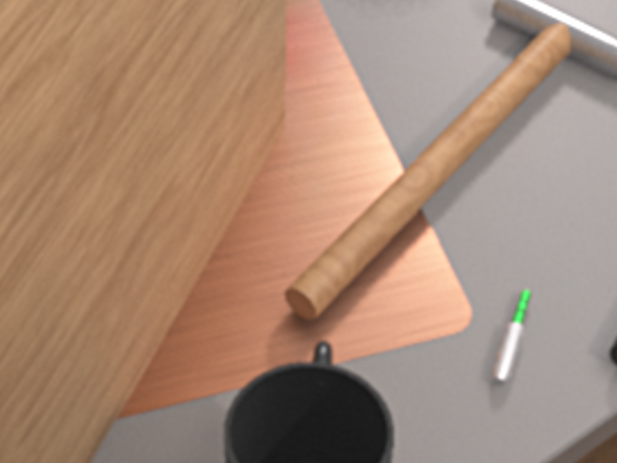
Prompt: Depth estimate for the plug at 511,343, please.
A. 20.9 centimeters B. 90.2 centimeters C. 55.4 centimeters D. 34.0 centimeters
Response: B.

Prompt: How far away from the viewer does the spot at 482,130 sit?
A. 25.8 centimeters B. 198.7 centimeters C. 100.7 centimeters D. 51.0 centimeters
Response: C.

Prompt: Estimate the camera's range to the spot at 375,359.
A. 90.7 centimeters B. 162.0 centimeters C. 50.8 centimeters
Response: A.

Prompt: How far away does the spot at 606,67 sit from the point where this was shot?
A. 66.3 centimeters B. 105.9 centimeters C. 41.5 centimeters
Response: B.

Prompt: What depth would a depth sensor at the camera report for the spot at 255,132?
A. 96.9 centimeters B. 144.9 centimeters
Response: A.

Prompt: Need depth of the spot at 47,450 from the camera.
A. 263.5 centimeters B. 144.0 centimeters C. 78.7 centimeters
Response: C.

